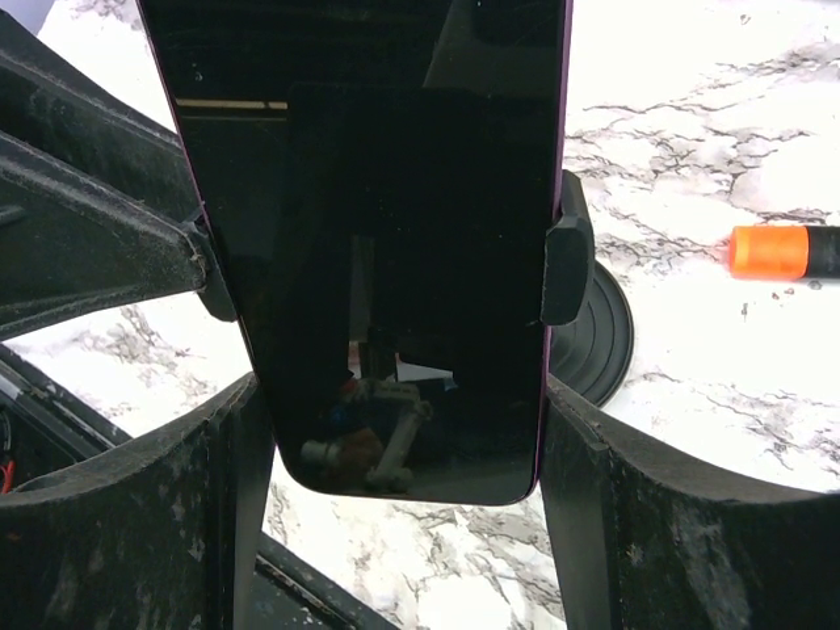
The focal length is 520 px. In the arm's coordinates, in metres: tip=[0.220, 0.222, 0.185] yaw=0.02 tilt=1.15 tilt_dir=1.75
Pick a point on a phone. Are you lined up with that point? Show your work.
Phone: at (372, 143)
Spot straight below the gripper: (403, 386)
Gap right in the image ≈ 0.021 m (measured parallel to the ground, though from here the point appears left of the landing spot)
Gap up in the image ≈ 0.034 m
Image right, in the arm's axes = (cos(yaw), sin(yaw)) = (cos(0.02), sin(0.02)) = (1.000, 0.020)
Image up, in the arm's axes = (-sin(yaw), cos(yaw)) = (-0.020, 1.000)
Move = gap right × image right + gap up × image up = 0.021 × (1.000, 0.020) + 0.034 × (-0.020, 1.000) = (0.020, 0.034) m
Target = tip + move = (0.220, 0.222) + (0.020, 0.034) = (0.240, 0.256) m
Length of the move = √(0.020² + 0.034²) = 0.039 m
Lined up (within 0.02 m)? 0.039 ≥ 0.02, so no
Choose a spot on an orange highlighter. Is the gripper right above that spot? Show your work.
Orange highlighter: at (765, 252)
Spot straight below the gripper: (403, 386)
Gap right in the image ≈ 0.141 m
Gap up in the image ≈ 0.079 m
Image right, in the arm's axes = (cos(yaw), sin(yaw)) = (cos(0.02), sin(0.02)) = (1.000, 0.020)
Image up, in the arm's axes = (-sin(yaw), cos(yaw)) = (-0.020, 1.000)
Move = gap right × image right + gap up × image up = 0.141 × (1.000, 0.020) + 0.079 × (-0.020, 1.000) = (0.139, 0.082) m
Target = tip + move = (0.220, 0.222) + (0.139, 0.082) = (0.359, 0.304) m
Length of the move = √(0.139² + 0.082²) = 0.161 m
Lined up (within 0.02 m)? 0.161 ≥ 0.02, so no
